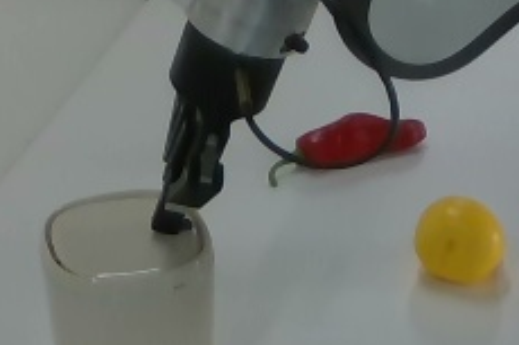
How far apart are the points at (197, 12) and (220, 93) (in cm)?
5.9
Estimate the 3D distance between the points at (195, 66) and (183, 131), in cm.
5.8
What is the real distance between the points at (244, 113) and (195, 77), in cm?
4.4
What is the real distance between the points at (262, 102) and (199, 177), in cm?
6.9
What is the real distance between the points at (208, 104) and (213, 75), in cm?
2.2
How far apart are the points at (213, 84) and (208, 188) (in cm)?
7.4
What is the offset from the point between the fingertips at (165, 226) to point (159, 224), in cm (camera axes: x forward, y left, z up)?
-1.1, 0.6, 0.1
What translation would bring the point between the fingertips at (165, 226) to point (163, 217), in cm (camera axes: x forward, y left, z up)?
-2.1, 0.2, 0.6
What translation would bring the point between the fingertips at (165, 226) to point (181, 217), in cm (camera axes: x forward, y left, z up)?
-2.3, -1.1, 0.6
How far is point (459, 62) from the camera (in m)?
0.824
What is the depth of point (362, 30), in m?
0.816
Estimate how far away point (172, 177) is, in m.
1.022
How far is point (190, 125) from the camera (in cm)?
99.0
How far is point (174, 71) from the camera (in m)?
0.970
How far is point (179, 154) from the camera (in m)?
1.006
